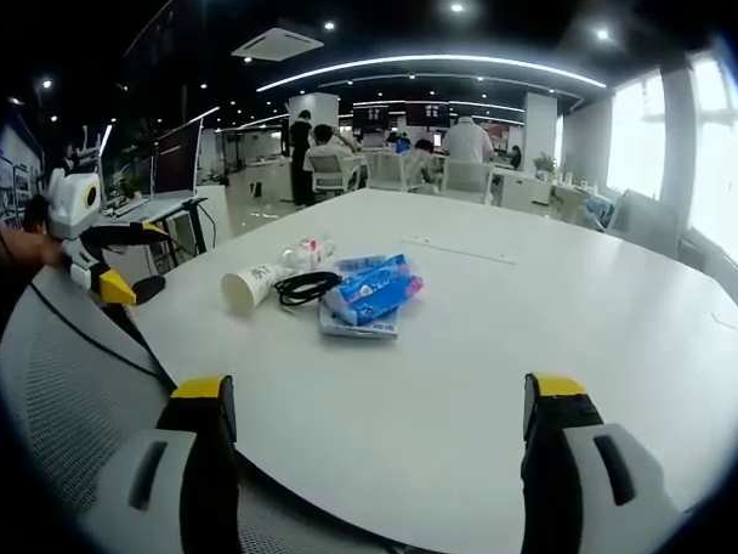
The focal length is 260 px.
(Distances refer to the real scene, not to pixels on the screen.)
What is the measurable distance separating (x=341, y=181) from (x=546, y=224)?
2.495 metres

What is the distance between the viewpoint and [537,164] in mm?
2767

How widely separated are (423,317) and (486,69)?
5534 mm

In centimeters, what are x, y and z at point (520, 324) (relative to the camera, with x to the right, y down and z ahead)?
(23.4, 7.7, 34.4)

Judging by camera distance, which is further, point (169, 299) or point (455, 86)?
point (455, 86)

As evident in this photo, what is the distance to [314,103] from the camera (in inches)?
199.84

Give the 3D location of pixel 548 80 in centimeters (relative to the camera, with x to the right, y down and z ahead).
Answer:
(347.3, -381.0, 292.0)

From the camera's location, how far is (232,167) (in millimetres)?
5191

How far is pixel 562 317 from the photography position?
34.7cm

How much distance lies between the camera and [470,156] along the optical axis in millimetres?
2287

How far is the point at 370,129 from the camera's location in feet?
11.095

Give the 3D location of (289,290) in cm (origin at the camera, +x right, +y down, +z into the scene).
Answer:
(-13.7, 2.5, 42.8)

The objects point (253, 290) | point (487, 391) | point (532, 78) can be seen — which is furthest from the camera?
point (532, 78)

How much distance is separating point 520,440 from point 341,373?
0.703 ft

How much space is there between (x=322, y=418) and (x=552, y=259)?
0.645 meters

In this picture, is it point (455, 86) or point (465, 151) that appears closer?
point (465, 151)

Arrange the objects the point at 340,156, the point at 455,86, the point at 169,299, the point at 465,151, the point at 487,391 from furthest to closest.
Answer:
1. the point at 455,86
2. the point at 340,156
3. the point at 465,151
4. the point at 169,299
5. the point at 487,391

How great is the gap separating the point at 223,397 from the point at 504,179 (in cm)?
342.8

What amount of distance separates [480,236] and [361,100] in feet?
20.752

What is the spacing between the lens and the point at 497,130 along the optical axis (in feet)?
15.639

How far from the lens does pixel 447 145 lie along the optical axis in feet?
8.019

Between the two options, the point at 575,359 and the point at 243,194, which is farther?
the point at 243,194

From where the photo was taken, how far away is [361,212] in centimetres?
89.2
